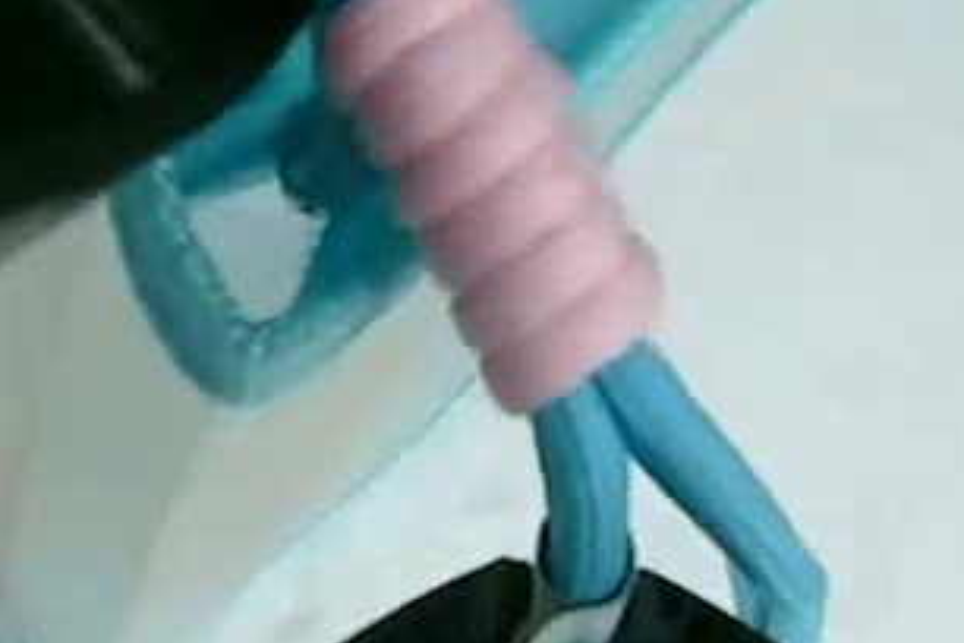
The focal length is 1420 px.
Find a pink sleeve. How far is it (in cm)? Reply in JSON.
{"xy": [493, 206], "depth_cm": 11.4}
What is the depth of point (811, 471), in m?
0.355
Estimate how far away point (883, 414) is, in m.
0.369
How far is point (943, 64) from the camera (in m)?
0.415
